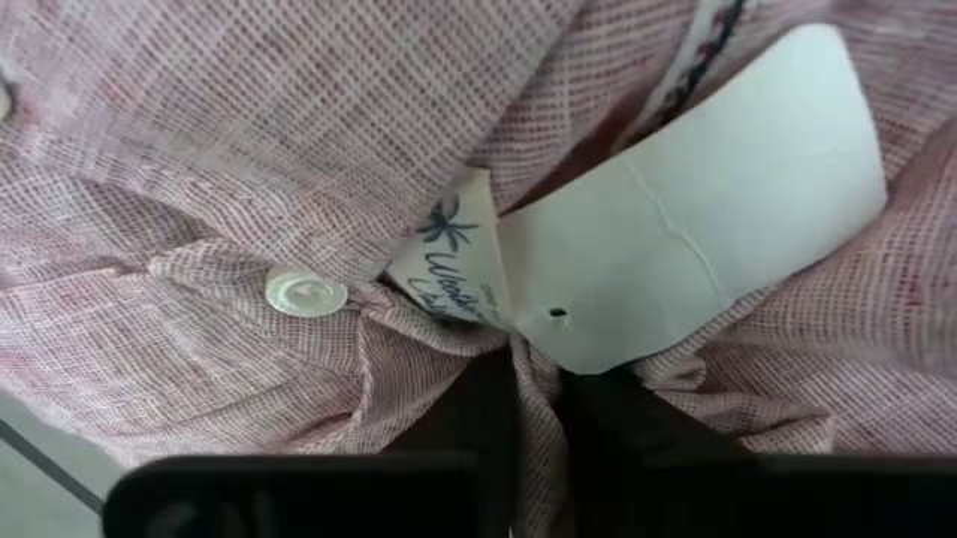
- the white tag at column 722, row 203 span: 0.060 meters
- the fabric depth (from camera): 0.065 meters
